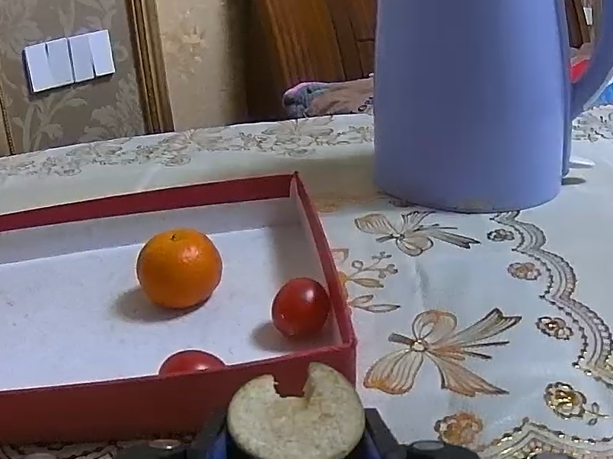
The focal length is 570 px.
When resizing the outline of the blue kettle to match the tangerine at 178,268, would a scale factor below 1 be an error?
no
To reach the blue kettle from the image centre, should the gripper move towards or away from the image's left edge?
away from
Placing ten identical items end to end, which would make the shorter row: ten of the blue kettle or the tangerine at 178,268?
the tangerine
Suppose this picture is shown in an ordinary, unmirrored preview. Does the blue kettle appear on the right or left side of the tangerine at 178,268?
right
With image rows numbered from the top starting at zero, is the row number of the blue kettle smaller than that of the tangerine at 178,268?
yes
